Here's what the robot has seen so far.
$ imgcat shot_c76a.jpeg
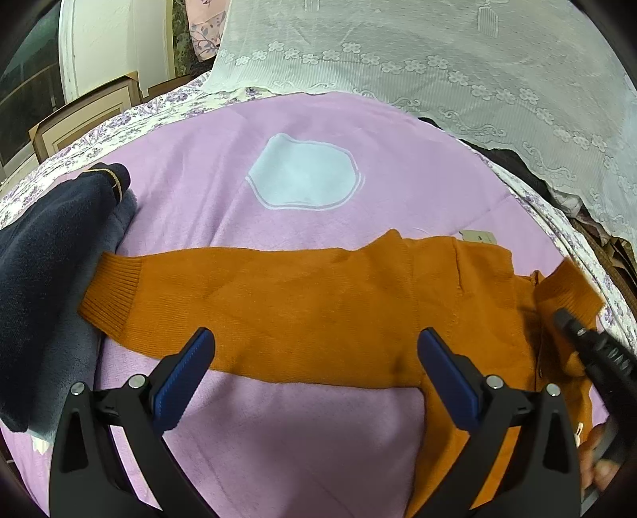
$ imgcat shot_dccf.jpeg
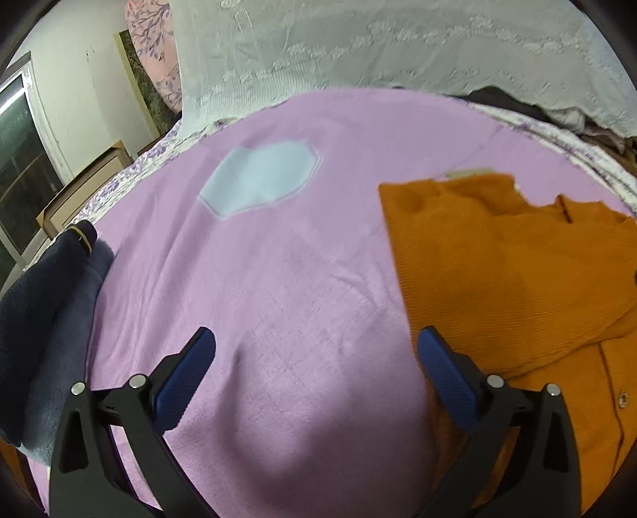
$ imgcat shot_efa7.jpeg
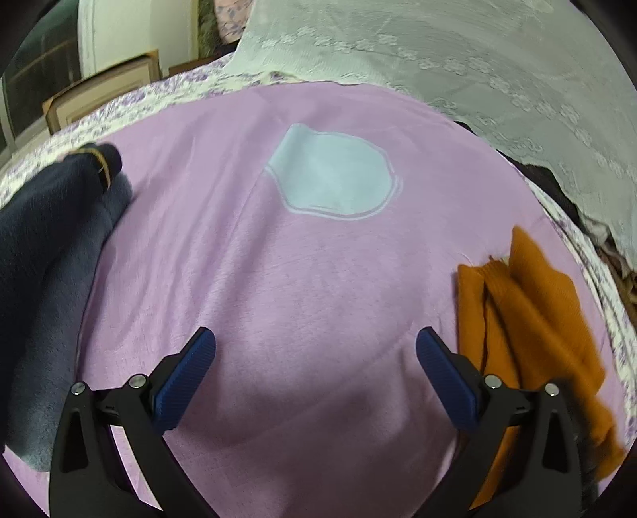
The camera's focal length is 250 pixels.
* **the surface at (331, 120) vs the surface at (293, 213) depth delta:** 12 cm
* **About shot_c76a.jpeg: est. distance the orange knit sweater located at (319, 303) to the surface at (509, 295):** 20 cm
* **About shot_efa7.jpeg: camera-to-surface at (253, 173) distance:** 22 cm
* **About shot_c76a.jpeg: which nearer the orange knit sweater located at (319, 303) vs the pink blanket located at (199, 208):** The orange knit sweater
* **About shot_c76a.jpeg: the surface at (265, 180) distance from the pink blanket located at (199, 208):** 8 cm
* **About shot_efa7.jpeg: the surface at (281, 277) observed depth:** 16 cm
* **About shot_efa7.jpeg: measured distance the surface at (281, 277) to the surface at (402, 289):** 9 cm
